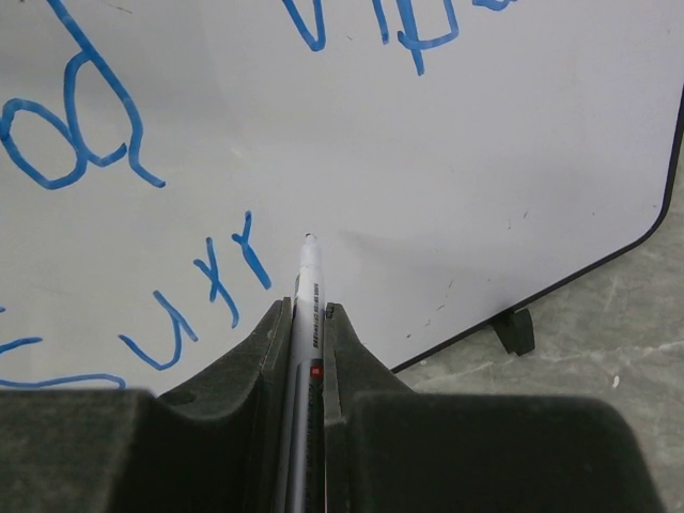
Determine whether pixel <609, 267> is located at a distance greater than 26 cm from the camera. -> Yes
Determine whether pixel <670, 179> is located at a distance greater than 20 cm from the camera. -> Yes
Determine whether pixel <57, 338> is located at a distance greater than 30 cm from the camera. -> No
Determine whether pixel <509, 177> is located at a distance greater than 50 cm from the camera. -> No
